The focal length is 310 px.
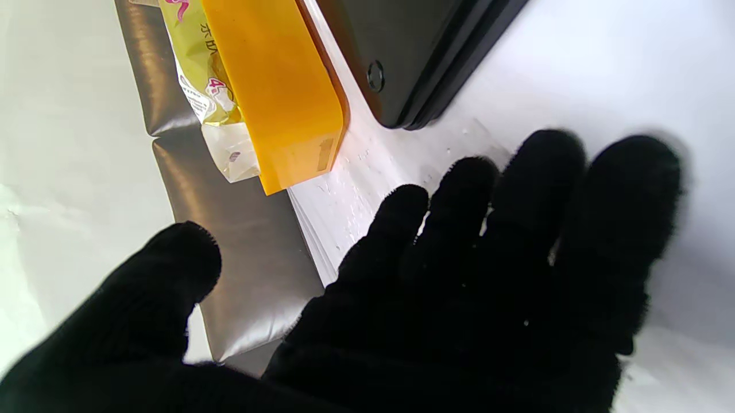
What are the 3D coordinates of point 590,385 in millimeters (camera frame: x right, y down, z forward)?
(55, 42, 75)

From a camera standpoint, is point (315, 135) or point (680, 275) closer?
point (680, 275)

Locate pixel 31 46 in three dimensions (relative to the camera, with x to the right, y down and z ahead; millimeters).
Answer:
(-530, -264, 486)

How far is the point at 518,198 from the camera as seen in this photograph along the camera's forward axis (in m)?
0.099

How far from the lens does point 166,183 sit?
513mm

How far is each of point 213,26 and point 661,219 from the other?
0.765 feet

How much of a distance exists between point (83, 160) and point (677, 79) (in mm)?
651

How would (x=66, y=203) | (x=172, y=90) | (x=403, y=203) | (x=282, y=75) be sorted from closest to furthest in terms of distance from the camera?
(x=403, y=203), (x=282, y=75), (x=66, y=203), (x=172, y=90)

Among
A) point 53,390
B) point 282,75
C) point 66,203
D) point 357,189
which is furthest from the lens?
point 66,203

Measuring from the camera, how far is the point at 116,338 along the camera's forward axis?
0.075 meters

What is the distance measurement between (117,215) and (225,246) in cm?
16.5

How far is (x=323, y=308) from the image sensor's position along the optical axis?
0.118 meters

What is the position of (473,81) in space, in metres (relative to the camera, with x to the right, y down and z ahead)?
(0.038, -0.046, 0.109)

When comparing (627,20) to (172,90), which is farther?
(172,90)

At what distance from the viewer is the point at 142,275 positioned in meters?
0.091

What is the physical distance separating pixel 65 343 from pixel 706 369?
0.497ft

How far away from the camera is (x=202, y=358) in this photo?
478 mm

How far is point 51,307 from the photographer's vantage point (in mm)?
427

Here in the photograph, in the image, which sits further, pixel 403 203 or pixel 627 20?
pixel 403 203

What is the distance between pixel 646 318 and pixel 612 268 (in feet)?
0.060

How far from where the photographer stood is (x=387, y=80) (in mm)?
117

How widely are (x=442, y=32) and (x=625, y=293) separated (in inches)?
3.31

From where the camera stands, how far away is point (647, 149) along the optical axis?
0.077 m
